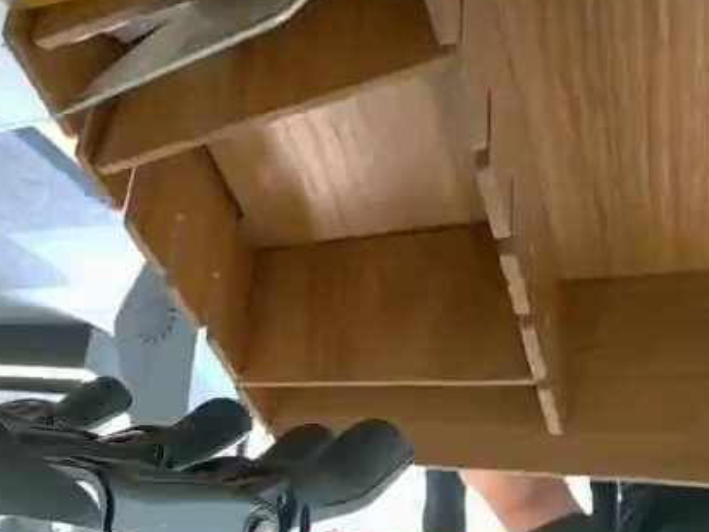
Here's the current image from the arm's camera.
Checking: how far is pixel (677, 319) from my camera right now, in m? 0.234m
Does the camera see pixel (73, 11) from a shorter distance than pixel (377, 372)? Yes
What's the length of the vector from pixel (73, 11) to pixel (54, 221), in m? 2.060m
Along the viewing direction, how far away is pixel (503, 377), in m? 0.218m
